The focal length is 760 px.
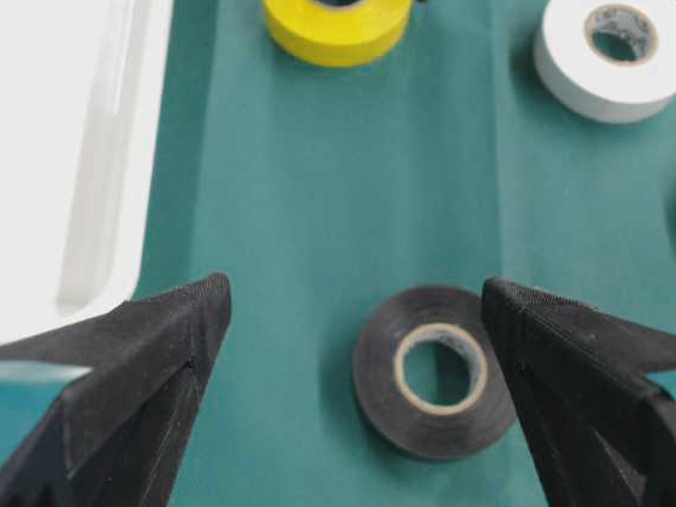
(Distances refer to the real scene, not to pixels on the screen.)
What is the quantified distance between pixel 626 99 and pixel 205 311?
27.0 centimetres

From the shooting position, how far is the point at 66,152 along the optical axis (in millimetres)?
343

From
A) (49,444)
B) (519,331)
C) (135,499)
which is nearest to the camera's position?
(49,444)

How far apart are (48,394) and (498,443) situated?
0.244 meters

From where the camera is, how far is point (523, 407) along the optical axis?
5.89 inches

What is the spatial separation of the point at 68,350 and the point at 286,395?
0.206 meters

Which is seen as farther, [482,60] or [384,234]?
[482,60]

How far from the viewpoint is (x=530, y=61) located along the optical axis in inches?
14.87

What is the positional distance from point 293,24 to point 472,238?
12.8 cm

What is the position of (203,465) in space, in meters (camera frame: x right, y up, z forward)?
(-0.052, -0.083, 0.297)

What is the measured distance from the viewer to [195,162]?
34.5 cm

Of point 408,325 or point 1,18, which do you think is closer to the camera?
point 408,325

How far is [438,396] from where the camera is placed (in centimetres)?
31.2

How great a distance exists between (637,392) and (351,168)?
0.260 meters

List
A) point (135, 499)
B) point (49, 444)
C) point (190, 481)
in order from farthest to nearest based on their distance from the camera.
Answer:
point (190, 481) → point (135, 499) → point (49, 444)

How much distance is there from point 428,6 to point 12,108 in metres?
0.207

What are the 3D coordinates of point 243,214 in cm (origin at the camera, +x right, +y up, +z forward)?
(-4.2, 1.7, 33.8)

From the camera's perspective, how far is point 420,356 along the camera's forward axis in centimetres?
31.7

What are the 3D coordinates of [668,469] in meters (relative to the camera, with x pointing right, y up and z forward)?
(0.038, -0.025, 0.087)

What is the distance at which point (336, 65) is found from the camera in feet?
1.204

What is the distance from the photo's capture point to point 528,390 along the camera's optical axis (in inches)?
5.69

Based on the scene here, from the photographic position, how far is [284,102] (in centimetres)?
36.0
